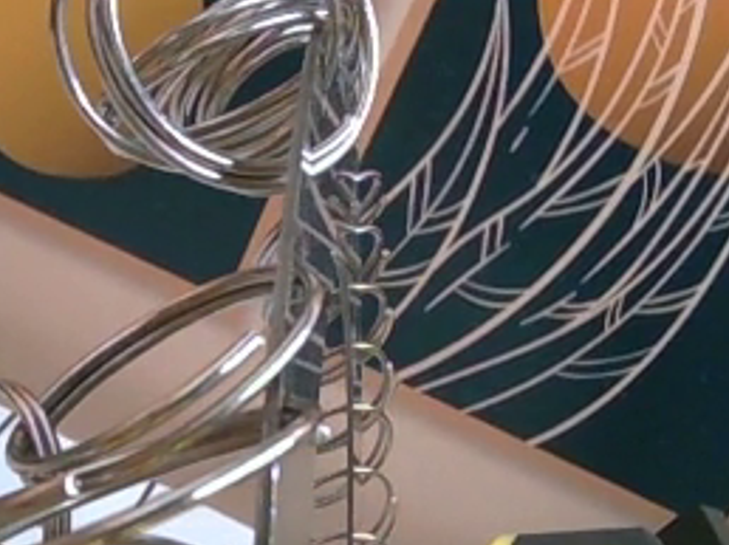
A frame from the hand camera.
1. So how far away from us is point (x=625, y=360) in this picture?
Looks like 0.709 m.
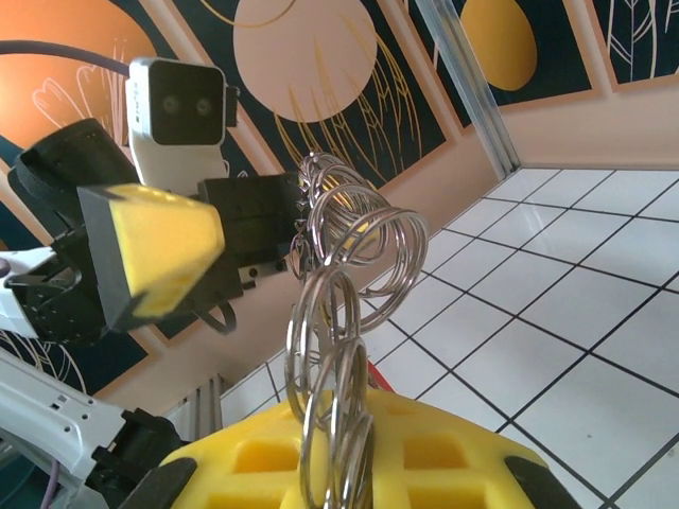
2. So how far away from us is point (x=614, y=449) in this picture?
Looks like 0.313 m.
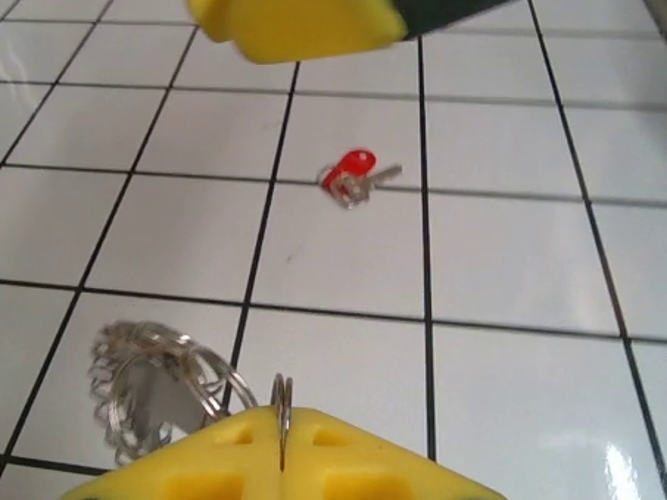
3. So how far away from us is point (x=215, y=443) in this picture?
Looks like 0.078 m.
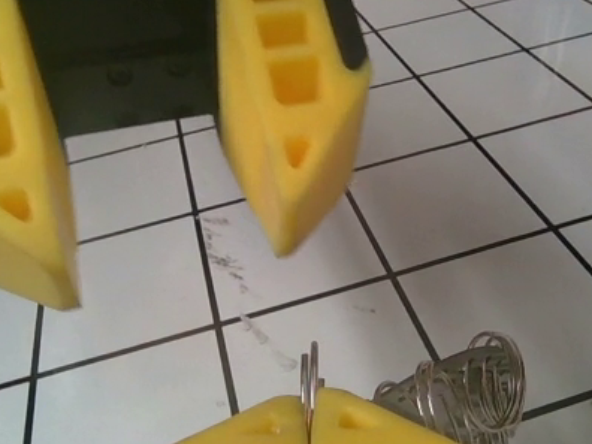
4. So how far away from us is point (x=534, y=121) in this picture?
Looks like 0.422 m.
